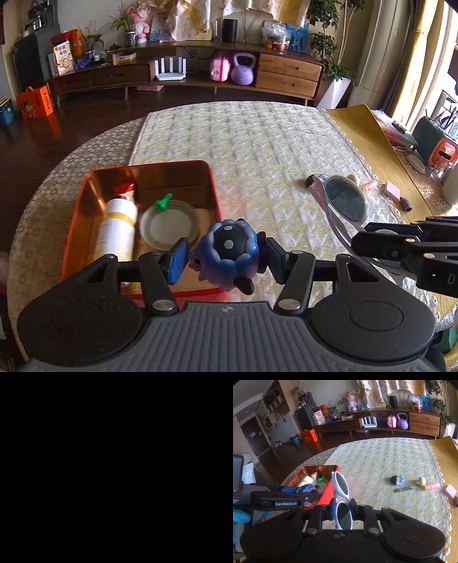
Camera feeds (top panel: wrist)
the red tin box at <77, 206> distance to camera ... 22 centimeters
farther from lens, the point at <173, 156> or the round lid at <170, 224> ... the point at <173, 156>
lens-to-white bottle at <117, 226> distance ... 22 centimeters
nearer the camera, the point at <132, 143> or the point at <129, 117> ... the point at <132, 143>
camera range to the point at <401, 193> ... 39 centimeters
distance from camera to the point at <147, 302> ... 6 centimeters
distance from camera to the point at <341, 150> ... 47 centimeters
